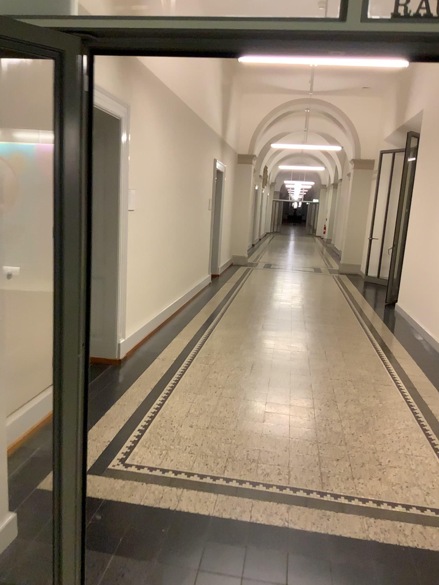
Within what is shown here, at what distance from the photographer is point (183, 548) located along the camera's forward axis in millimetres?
2309

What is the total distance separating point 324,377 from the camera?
15.6ft

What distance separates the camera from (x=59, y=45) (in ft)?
4.77

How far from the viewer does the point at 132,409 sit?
3777 mm

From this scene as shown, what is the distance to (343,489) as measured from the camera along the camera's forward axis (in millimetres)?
2889

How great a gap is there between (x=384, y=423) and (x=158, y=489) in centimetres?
197

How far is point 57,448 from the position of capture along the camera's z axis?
1.63 m

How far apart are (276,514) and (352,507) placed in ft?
1.47

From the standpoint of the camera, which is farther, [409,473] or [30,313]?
[409,473]

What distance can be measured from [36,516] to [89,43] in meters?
1.57

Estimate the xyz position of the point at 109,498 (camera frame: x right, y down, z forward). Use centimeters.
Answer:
(-60, 116, 266)

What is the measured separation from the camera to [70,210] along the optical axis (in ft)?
5.24

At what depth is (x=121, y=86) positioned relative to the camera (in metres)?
4.39

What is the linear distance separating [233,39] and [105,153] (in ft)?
11.2

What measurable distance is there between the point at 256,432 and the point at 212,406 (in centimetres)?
51

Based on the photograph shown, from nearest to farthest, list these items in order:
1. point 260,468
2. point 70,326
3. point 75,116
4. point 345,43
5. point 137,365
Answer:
point 345,43 → point 75,116 → point 70,326 → point 260,468 → point 137,365

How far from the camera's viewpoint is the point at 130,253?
4793 millimetres

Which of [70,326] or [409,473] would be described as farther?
[409,473]

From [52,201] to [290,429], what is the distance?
2.72 m

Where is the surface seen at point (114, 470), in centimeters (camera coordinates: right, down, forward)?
(-63, 111, 292)

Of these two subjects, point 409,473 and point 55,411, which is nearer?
point 55,411

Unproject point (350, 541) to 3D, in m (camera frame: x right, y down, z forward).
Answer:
(0.66, 1.28, 2.43)

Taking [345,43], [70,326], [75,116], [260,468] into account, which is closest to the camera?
[345,43]
